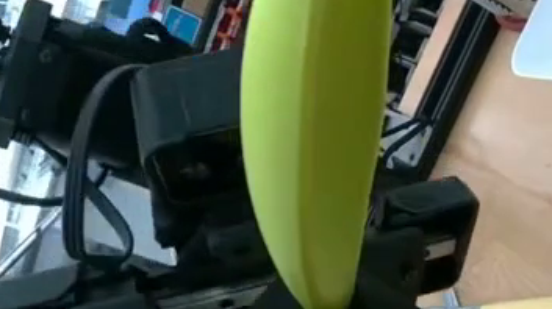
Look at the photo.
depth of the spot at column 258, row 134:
2.9 inches
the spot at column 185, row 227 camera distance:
7.3 inches
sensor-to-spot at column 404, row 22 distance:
89.0 inches
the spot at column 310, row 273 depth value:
3.0 inches
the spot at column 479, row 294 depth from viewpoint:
17.0 inches
